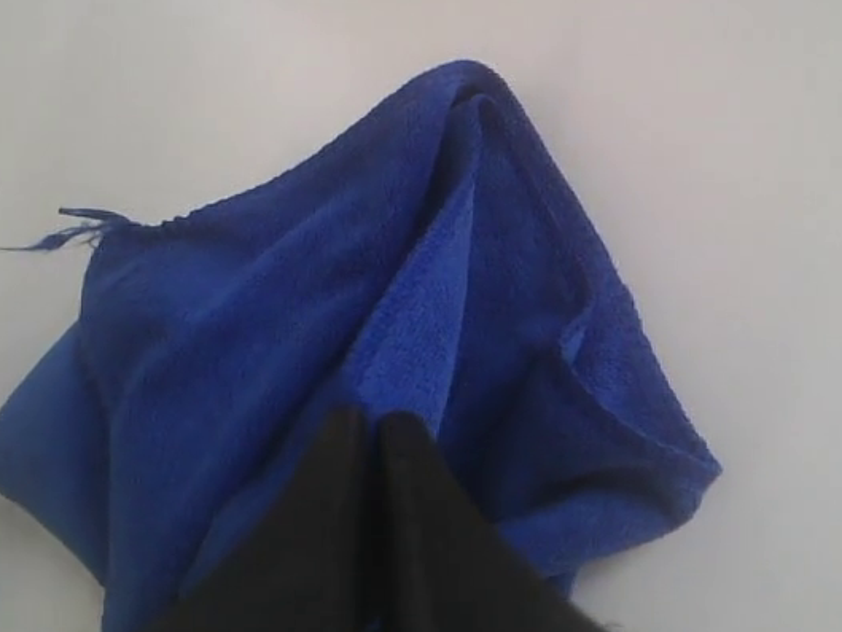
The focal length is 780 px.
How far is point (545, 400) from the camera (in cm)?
19.3
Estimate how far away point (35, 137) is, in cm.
36.6
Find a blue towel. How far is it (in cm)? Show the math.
Location: (327, 252)
Opposite edges: (33, 514), (619, 281)
Apparent span = √((619 − 33)² + (514 − 281)²) = 631 px
Physical span ≈ 18.9 cm
Depth = focal length × physical span / apparent span = 780 × 18.9 / 631 = 23.4 cm
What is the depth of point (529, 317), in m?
0.210
